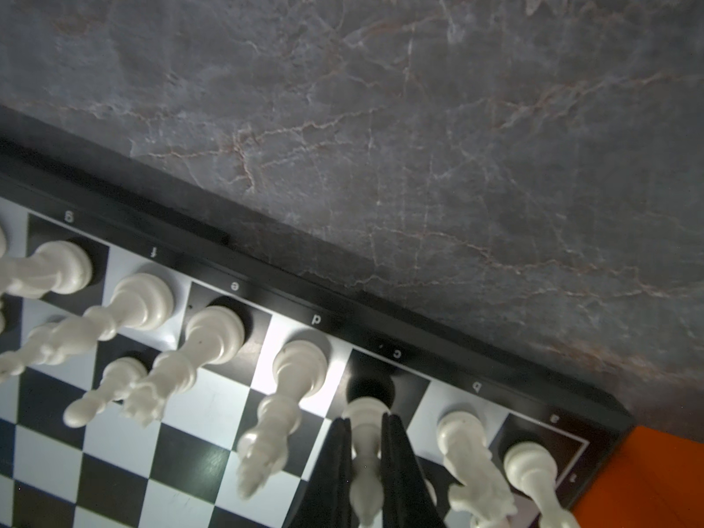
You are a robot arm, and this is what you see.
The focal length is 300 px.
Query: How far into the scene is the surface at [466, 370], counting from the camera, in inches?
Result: About 4.2 in from the camera.
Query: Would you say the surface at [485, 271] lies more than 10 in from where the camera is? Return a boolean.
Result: False
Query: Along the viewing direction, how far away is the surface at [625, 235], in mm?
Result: The depth is 104 mm.
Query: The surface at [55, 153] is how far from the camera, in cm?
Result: I'd estimate 12.2 cm.
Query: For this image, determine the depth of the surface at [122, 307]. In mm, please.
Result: The surface at [122, 307] sits about 100 mm away.
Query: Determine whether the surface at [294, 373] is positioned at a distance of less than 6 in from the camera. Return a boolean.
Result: True
